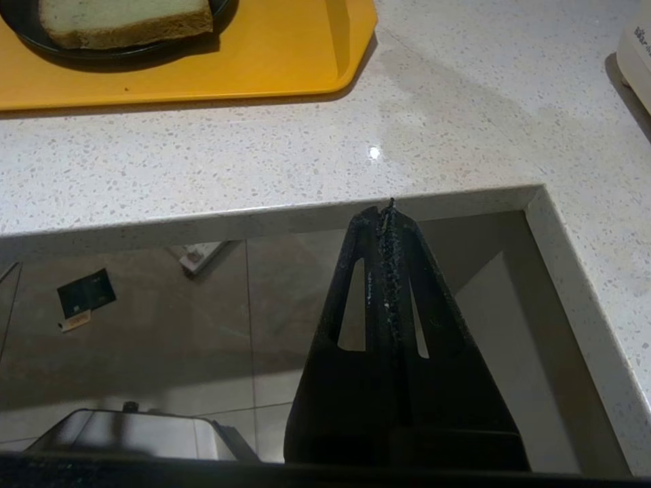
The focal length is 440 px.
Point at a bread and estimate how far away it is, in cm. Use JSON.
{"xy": [85, 24], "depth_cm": 33.8}
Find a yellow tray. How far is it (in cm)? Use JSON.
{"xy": [293, 41], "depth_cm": 39.2}
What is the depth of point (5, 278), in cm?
109.6
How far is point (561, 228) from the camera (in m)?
0.321
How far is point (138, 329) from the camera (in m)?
1.045
